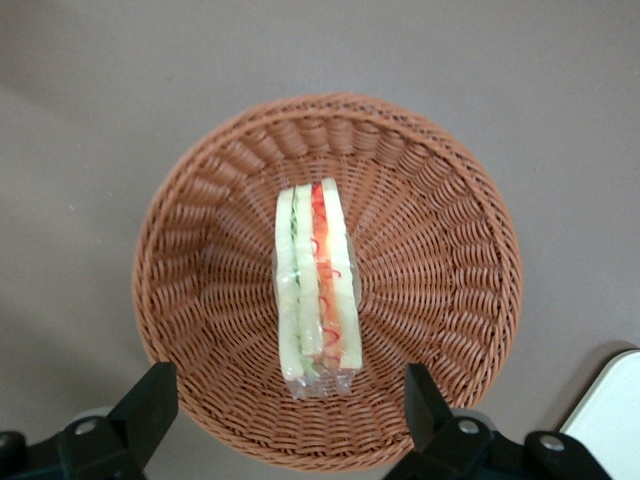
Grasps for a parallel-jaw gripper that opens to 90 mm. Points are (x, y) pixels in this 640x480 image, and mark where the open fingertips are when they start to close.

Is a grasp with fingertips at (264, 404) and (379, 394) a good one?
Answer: No

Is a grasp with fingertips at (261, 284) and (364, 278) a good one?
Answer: Yes

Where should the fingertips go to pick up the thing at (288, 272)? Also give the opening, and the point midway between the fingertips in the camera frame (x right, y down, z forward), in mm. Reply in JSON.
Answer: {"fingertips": [[260, 287], [370, 277]], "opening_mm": 71, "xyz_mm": [-5, 24, 247]}

